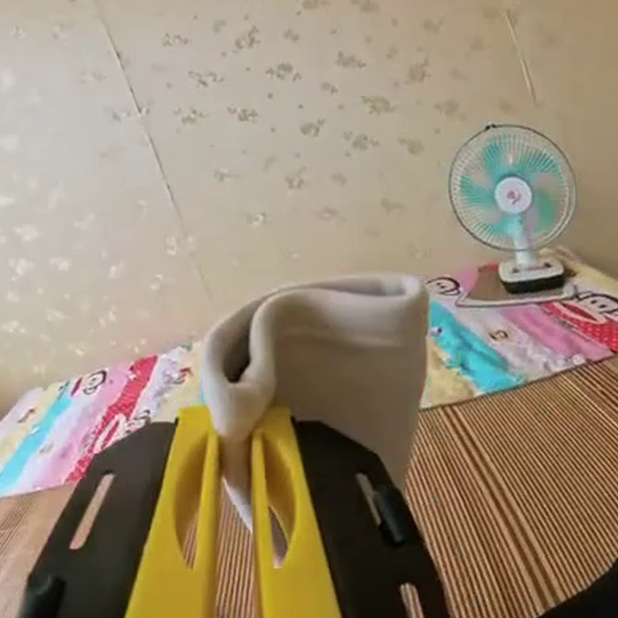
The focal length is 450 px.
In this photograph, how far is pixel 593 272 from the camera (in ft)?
5.41

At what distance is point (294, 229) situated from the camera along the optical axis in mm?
1911

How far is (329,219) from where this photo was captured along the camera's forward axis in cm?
191.3

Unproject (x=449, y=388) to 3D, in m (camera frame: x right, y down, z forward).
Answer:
(0.384, 0.201, 1.182)

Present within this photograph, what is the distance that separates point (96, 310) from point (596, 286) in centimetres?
208.1

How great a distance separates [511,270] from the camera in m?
1.77

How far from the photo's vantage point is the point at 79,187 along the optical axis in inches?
70.14

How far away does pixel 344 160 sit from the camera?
1.85m

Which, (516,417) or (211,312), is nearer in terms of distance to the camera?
(516,417)

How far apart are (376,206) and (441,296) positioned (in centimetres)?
45.7

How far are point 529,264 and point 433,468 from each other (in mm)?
1196

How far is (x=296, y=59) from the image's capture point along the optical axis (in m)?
1.74

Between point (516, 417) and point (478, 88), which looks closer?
point (516, 417)

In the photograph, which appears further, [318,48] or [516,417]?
[318,48]

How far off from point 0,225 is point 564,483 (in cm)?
229.7

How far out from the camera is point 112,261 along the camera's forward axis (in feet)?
6.17

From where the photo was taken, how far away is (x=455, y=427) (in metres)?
1.01

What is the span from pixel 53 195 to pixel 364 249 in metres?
1.39

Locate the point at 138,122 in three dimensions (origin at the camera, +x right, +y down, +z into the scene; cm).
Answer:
(-67.0, -81.2, 173.9)

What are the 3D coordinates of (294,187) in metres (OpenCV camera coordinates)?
(-0.048, -0.505, 1.867)

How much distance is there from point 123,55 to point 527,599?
2.15 m
